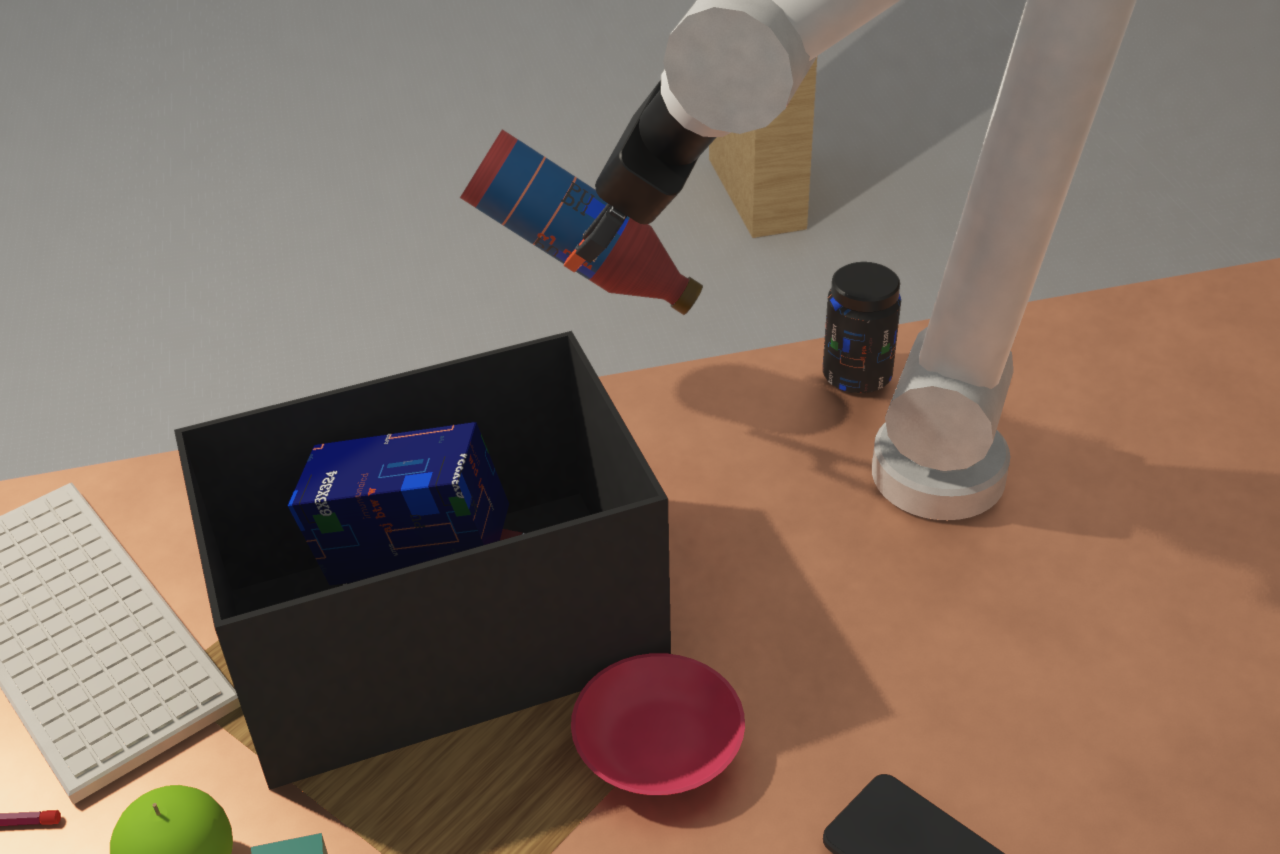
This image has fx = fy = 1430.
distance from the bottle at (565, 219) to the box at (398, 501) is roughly 289 mm
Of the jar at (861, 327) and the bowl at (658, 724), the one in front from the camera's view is the bowl.
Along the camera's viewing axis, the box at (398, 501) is 986 mm out.
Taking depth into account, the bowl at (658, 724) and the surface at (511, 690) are 107 mm apart.
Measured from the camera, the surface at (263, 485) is 1073 mm away.
